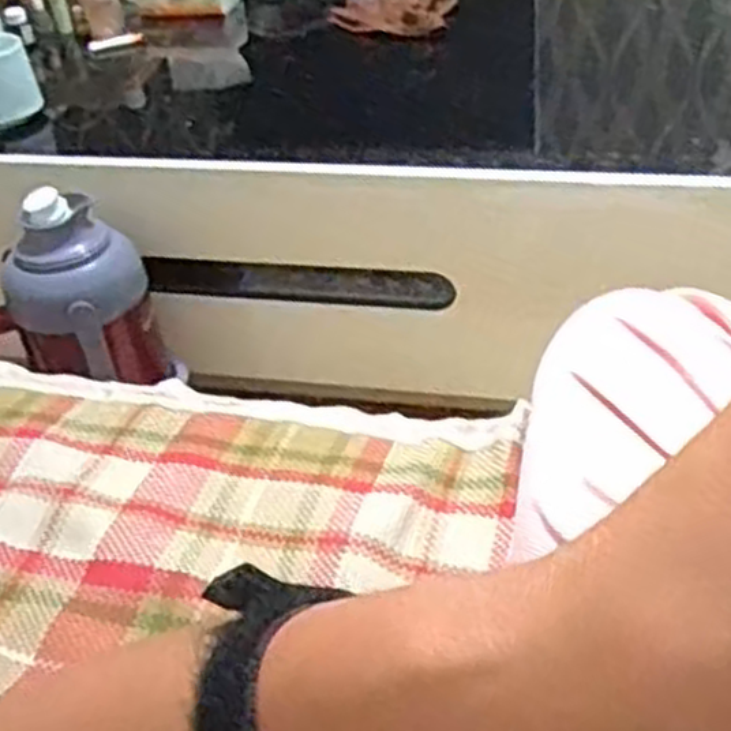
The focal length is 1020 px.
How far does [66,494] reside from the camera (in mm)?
698

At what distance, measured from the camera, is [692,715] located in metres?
0.14

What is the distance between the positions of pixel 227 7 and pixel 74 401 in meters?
1.06

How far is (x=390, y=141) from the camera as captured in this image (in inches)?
61.56

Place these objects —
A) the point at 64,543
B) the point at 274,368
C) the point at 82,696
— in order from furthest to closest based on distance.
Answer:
1. the point at 274,368
2. the point at 64,543
3. the point at 82,696

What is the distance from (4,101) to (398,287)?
0.55m

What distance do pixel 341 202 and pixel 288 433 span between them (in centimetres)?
59.6

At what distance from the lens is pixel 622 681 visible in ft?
0.48

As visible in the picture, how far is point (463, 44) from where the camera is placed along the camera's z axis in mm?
1622

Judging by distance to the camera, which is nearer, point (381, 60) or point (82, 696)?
point (82, 696)

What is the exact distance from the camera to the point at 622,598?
14.7 cm

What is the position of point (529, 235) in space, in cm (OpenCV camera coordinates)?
(21.9, -17.2, 135.8)

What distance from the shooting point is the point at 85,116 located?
178.4cm

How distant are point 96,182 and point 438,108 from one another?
62.5 centimetres

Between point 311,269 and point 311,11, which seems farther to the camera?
point 311,11

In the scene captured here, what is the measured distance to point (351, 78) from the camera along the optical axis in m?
1.55

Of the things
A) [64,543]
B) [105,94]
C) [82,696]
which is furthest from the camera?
[105,94]

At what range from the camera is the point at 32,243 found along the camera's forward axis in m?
1.15

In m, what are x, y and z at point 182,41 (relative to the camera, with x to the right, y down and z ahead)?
(-0.303, -0.539, 1.752)

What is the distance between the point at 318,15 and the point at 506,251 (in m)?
0.53

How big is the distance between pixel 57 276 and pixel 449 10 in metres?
0.74

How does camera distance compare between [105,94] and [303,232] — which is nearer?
[303,232]

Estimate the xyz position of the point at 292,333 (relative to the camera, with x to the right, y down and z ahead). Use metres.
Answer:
(-0.097, -0.043, 1.399)
